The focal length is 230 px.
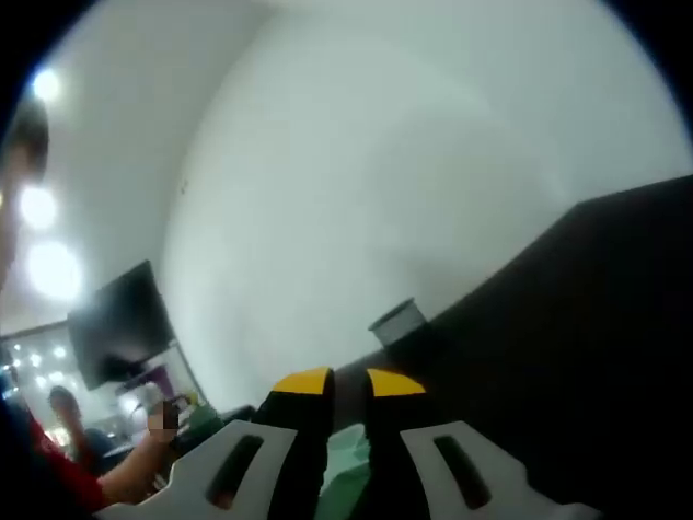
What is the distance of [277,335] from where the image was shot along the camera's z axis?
95.2 cm

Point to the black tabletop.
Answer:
(577, 349)

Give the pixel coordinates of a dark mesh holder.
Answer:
(396, 322)

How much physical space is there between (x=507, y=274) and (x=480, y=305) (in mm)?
112

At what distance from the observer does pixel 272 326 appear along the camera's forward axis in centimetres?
96.4

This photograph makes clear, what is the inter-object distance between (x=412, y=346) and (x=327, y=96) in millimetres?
770

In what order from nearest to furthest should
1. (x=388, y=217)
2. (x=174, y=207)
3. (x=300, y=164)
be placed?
(x=388, y=217) → (x=300, y=164) → (x=174, y=207)

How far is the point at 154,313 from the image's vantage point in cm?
62.9

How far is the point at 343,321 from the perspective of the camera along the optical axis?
0.748m

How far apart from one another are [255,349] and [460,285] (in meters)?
1.025

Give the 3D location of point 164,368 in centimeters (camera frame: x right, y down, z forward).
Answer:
(-71.7, 42.4, 62.6)

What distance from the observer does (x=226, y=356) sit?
1330mm

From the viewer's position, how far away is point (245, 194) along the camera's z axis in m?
0.932

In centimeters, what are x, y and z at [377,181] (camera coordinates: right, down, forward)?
(8.4, -21.8, 61.0)

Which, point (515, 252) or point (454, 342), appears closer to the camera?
point (454, 342)

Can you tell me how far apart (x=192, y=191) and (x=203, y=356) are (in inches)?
54.90

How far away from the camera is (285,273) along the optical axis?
0.857 m

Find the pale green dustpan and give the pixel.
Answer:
(341, 455)

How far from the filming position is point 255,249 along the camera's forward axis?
94.0 centimetres

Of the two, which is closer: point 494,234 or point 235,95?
point 494,234
